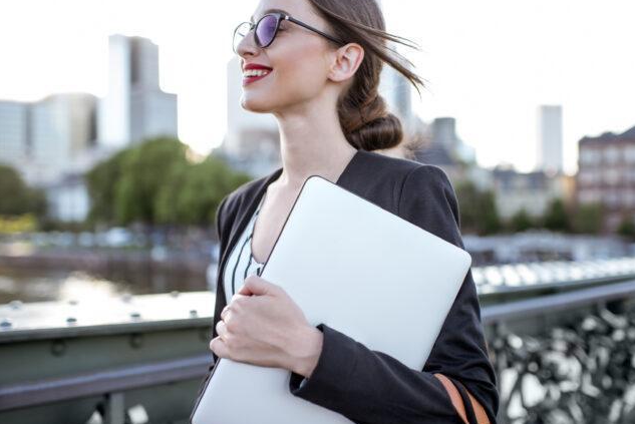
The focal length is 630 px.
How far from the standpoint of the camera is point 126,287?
4207cm

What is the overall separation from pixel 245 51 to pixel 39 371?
1222 mm

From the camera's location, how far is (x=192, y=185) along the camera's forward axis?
53.9m

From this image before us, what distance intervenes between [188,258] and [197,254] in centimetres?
104

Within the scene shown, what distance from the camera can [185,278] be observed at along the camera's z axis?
152 ft

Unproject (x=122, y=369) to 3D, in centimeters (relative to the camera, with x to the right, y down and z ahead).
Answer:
(-61, 49, 197)

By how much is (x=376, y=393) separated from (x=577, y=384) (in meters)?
3.15

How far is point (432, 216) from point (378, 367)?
35cm

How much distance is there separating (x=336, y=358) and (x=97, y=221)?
7967cm

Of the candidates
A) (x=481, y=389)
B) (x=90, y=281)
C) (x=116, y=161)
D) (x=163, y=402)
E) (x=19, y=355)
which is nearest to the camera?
(x=481, y=389)

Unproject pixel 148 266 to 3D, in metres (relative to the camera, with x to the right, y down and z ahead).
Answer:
(-13.66, 4.39, 50.95)

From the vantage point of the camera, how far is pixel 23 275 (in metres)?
50.6

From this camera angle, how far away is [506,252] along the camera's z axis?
5178 centimetres

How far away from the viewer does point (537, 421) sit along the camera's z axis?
11.1 feet

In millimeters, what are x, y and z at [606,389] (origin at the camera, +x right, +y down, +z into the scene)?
(1816, 1116, 3921)

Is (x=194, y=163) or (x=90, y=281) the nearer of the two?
(x=90, y=281)

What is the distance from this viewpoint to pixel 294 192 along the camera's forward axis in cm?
158

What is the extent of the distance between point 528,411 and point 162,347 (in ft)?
6.80

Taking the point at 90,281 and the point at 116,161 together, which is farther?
the point at 116,161

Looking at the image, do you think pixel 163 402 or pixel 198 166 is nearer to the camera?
pixel 163 402

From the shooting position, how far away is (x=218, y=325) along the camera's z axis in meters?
1.16

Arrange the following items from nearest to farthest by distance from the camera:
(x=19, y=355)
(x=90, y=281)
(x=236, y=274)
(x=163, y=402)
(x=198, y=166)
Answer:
(x=236, y=274) < (x=19, y=355) < (x=163, y=402) < (x=90, y=281) < (x=198, y=166)

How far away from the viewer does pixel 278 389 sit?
43.8 inches
